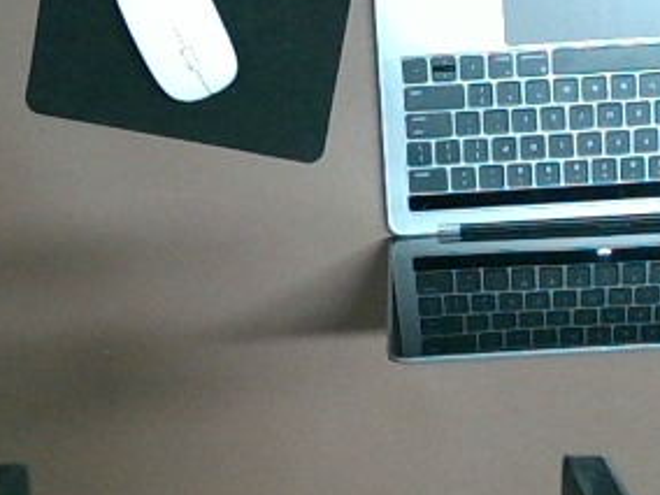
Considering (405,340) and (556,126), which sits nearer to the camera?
(405,340)

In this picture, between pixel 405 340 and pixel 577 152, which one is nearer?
pixel 405 340

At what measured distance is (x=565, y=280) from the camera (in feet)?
1.63

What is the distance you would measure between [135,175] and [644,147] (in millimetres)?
343

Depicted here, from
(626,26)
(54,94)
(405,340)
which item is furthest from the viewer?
(54,94)

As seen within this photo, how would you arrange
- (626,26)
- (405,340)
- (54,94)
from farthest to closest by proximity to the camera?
(54,94)
(626,26)
(405,340)

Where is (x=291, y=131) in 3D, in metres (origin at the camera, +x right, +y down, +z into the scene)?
(-0.026, -0.079, 0.605)

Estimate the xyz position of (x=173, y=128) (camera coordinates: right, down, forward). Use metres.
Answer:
(-0.106, -0.081, 0.610)

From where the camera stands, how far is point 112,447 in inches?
26.02

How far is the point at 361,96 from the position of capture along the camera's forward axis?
59.8cm

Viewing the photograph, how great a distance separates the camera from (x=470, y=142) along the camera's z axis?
1.951 ft

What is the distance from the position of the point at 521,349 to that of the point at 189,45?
0.30 metres

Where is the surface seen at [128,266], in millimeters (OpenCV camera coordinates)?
(-139, 11, 633)

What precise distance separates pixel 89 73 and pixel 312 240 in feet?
0.62

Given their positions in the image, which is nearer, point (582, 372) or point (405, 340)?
point (405, 340)

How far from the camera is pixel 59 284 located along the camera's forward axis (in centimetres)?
63.9

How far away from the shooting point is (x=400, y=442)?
2.122ft

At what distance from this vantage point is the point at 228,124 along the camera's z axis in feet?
1.99

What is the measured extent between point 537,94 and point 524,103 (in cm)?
1.1

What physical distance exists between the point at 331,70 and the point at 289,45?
3.3 centimetres

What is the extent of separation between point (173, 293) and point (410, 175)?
18.3 cm

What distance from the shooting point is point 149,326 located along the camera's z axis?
0.64 m

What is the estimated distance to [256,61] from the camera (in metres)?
0.60
